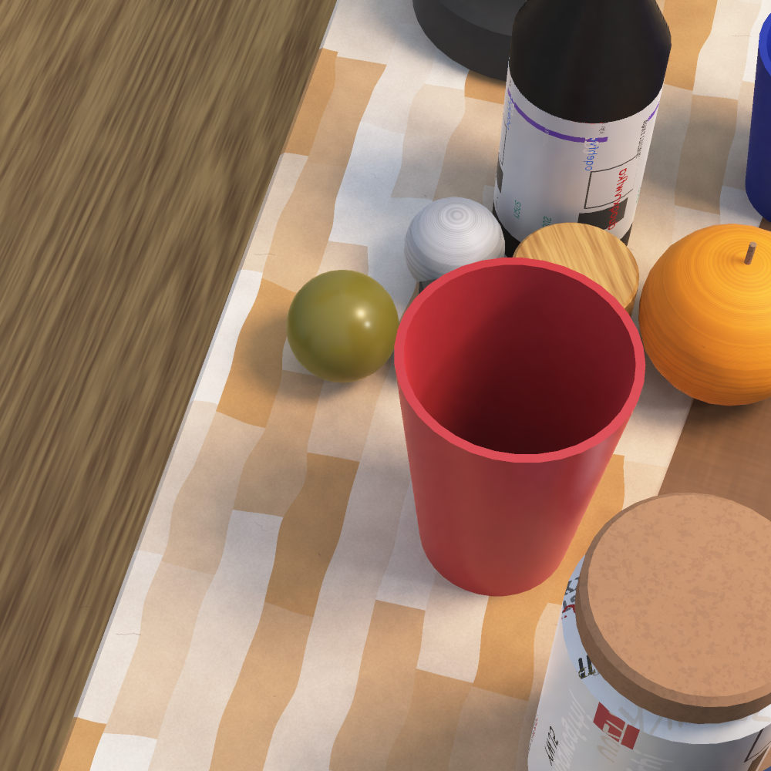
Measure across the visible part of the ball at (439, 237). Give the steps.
True size ~ 3.7 cm
Edges: (404, 249), (496, 220)
Size in pixels = sqrt((496 - 404)**2 + (249 - 220)**2) = 96 px
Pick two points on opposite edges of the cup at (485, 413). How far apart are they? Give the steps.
True size ~ 7.5 cm
Edges: (395, 371), (604, 470)
Size in pixels = sqrt((604 - 395)**2 + (470 - 371)**2) = 231 px
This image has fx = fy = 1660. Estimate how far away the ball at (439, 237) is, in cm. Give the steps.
Distance = focal length * true size / size in pixels = 1660 * 3.7 / 96 = 64.0 cm
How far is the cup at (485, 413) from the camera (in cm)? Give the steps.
Distance = focal length * true size / size in pixels = 1660 * 7.5 / 231 = 53.9 cm
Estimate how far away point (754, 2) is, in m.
0.765
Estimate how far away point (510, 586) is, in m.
0.583
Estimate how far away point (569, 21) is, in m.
0.575
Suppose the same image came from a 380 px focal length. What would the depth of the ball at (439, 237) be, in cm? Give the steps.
Distance = focal length * true size / size in pixels = 380 * 3.7 / 96 = 14.6 cm
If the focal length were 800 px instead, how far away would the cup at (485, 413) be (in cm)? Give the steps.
Distance = focal length * true size / size in pixels = 800 * 7.5 / 231 = 26.0 cm
